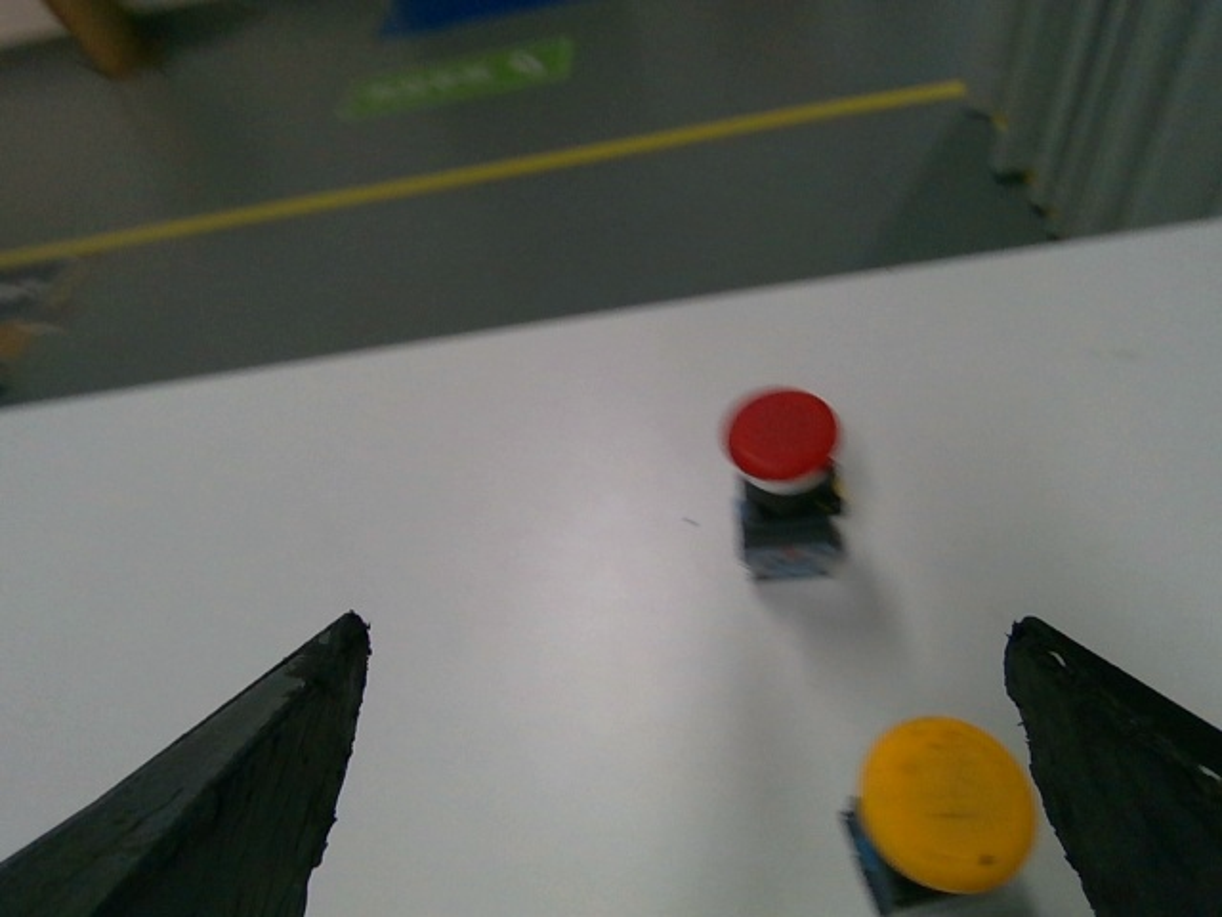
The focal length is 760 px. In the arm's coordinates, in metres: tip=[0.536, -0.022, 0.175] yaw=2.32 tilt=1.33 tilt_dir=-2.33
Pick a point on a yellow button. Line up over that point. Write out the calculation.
Yellow button: pixel (948, 801)
Spot straight below the gripper: below the picture
Error right in the picture ≈ 0.045 m
Error up in the picture ≈ 0.019 m
Picture right, in the arm's axes = (cos(yaw), sin(yaw)) = (cos(2.32), sin(2.32)) = (-0.681, 0.732)
Picture up, in the arm's axes = (-sin(yaw), cos(yaw)) = (-0.732, -0.681)
Move = error right · picture right + error up · picture up = 0.045 · (-0.681, 0.732) + 0.019 · (-0.732, -0.681) = (-0.045, 0.020) m
Target = tip + move = (0.536, -0.022) + (-0.045, 0.020) = (0.491, -0.002) m
Distance to move = √((-0.045)² + 0.020²) = 0.049 m
Lined up to begin with (within 0.02 m)? 0.049 ≥ 0.02, so no
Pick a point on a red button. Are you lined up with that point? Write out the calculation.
Red button: pixel (783, 430)
Spot straight below the gripper: below the picture
Error right in the picture ≈ 0.026 m
Error up in the picture ≈ 0.150 m
Picture right, in the arm's axes = (cos(yaw), sin(yaw)) = (cos(2.32), sin(2.32)) = (-0.681, 0.732)
Picture up, in the arm's axes = (-sin(yaw), cos(yaw)) = (-0.732, -0.681)
Move = error right · picture right + error up · picture up = 0.026 · (-0.681, 0.732) + 0.150 · (-0.732, -0.681) = (-0.128, -0.083) m
Target = tip + move = (0.536, -0.022) + (-0.128, -0.083) = (0.408, -0.105) m
Distance to move = √((-0.128)² + (-0.083)²) = 0.153 m
Lined up (within 0.02 m)? 0.153 ≥ 0.02, so no
